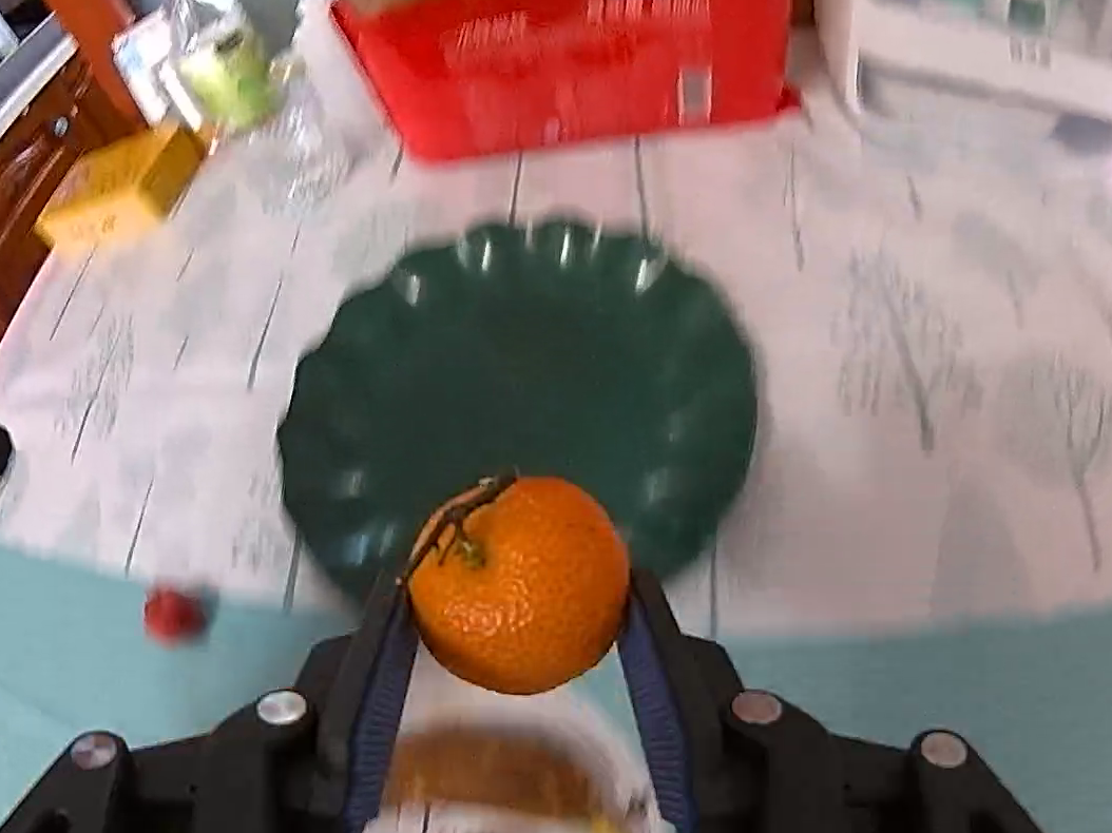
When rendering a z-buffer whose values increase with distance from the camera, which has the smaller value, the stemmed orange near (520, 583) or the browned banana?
the stemmed orange
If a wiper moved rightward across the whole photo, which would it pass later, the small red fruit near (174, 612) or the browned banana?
the browned banana
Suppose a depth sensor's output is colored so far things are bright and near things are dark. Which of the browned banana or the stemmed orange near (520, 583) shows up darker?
the stemmed orange
